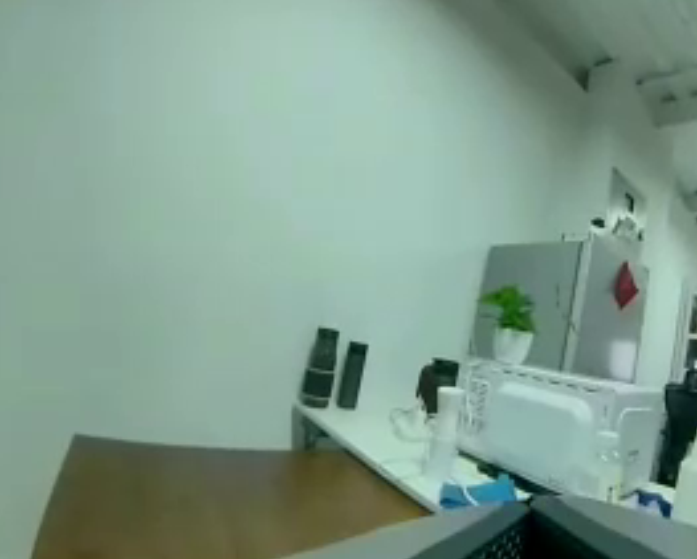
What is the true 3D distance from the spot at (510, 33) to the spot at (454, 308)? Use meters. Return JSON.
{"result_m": 1.34}

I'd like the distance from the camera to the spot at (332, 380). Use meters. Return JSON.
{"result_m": 1.25}

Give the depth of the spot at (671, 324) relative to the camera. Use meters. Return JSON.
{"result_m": 2.43}

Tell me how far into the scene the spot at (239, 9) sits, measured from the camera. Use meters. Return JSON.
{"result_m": 1.18}

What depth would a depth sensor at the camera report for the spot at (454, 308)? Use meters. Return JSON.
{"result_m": 1.53}

